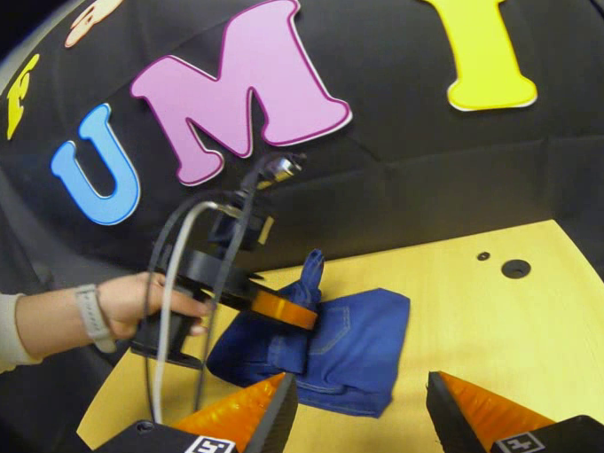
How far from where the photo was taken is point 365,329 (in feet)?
1.381

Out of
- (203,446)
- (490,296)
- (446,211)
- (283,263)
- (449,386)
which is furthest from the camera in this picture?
(283,263)

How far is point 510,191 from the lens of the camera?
0.455 metres

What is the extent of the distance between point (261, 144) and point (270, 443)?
1.647 ft

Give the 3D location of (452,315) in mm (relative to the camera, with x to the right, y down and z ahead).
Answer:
(243, 163, 394)

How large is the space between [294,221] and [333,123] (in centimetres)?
26.4

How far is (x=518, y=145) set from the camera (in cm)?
38.5

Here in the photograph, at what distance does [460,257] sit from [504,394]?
0.344 metres

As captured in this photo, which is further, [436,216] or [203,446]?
[436,216]

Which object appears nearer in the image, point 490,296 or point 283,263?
point 490,296

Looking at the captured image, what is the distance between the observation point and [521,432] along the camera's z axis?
5.0 centimetres

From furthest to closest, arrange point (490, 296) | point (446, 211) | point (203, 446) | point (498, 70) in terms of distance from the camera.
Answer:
point (446, 211)
point (490, 296)
point (498, 70)
point (203, 446)

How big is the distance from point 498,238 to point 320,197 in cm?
39.7

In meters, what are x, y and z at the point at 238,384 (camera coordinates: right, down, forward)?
(-0.127, 0.310, 0.425)

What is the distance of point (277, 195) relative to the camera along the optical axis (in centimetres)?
58.3

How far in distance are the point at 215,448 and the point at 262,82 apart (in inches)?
20.11

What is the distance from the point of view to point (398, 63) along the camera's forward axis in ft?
1.164

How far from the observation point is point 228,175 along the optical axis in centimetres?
56.1

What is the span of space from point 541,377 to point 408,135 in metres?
0.467

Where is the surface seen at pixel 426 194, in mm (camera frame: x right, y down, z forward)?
(238, -75, 512)

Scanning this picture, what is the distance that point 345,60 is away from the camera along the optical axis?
376mm

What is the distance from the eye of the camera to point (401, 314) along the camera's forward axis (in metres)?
0.421
